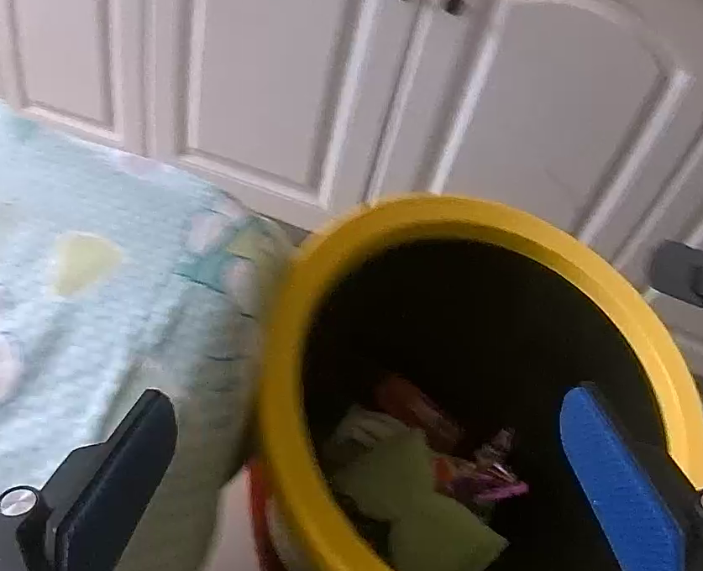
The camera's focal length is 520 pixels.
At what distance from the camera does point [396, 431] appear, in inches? 16.7 inches
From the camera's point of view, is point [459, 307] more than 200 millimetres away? Yep
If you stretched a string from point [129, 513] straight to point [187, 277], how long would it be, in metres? 0.124 metres
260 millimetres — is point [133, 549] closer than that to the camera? Yep
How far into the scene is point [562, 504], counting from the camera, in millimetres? 354 millimetres
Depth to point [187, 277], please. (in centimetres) 19.9 centimetres
